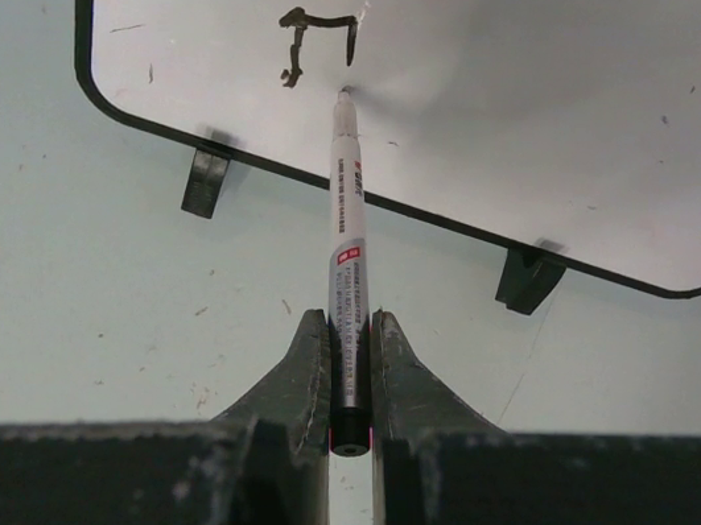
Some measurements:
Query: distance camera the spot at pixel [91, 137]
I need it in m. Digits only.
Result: 0.240
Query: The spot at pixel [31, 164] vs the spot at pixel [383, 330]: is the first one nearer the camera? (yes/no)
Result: no
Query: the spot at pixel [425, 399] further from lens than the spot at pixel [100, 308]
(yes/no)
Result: no
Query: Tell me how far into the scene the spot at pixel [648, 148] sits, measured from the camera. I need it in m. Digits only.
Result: 0.213
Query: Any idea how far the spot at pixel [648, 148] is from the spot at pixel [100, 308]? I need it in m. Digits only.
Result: 0.230
